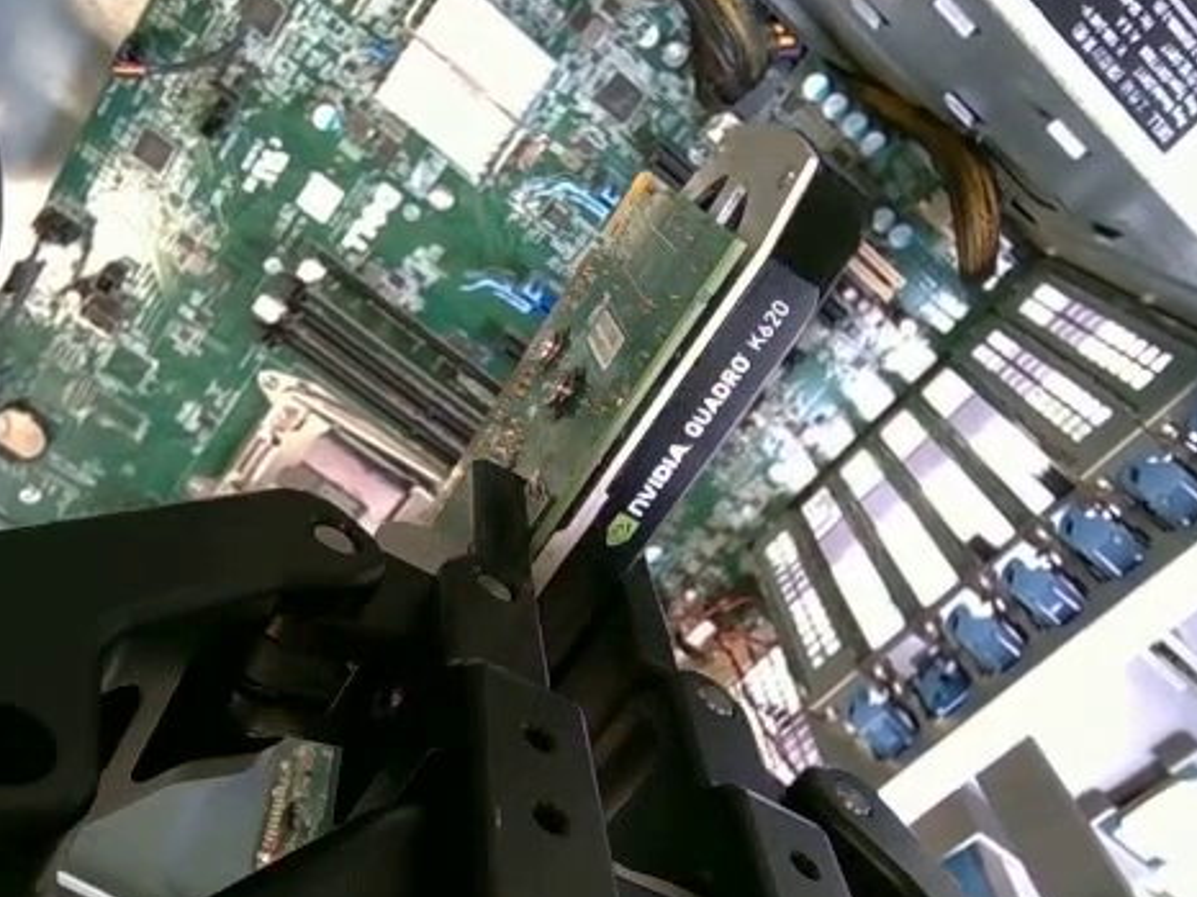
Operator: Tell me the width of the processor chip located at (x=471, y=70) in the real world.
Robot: 4.2 cm
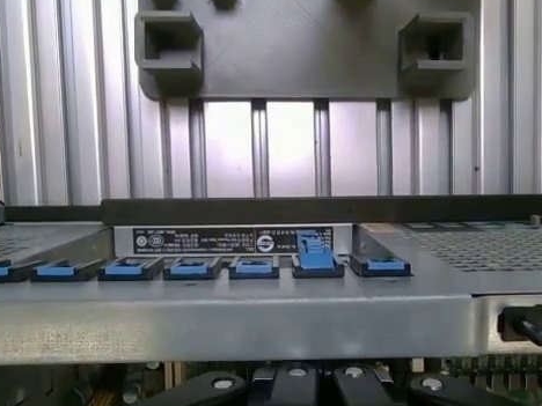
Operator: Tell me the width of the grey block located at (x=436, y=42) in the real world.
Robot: 4.2 cm
